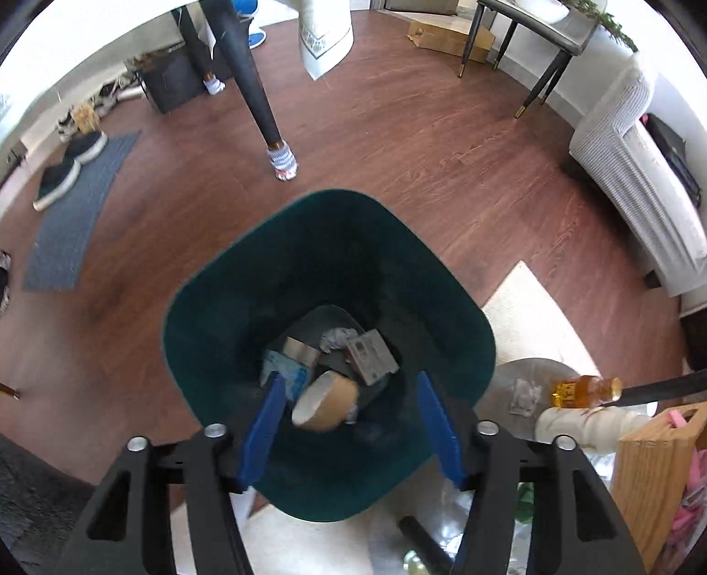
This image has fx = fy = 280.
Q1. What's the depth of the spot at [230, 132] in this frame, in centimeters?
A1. 62.7 centimeters

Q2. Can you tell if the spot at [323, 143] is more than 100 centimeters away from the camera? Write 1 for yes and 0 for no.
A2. 0

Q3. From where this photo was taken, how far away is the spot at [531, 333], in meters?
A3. 0.512 meters

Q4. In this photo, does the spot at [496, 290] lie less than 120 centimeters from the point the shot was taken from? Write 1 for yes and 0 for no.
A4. 1

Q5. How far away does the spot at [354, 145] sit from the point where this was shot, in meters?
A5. 0.637 meters

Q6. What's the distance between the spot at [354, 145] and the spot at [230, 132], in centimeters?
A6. 34.1 centimeters

